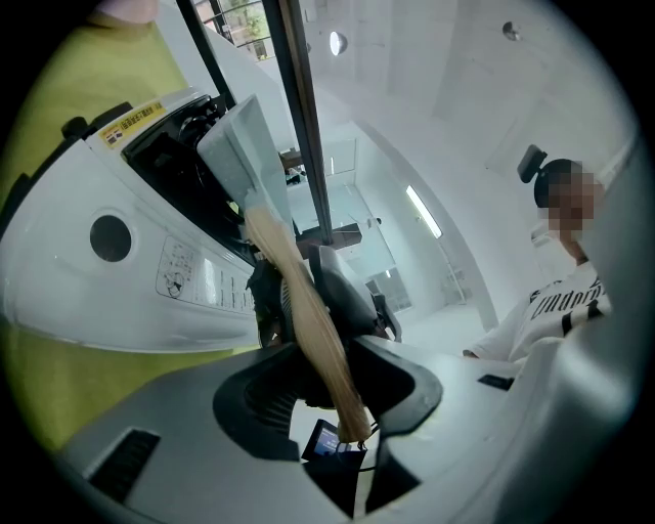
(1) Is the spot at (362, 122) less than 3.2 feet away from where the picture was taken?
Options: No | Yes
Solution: No
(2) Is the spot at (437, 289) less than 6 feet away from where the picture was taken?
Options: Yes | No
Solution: No
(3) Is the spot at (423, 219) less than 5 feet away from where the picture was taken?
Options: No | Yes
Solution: No
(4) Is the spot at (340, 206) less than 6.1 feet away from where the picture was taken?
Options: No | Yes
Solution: No
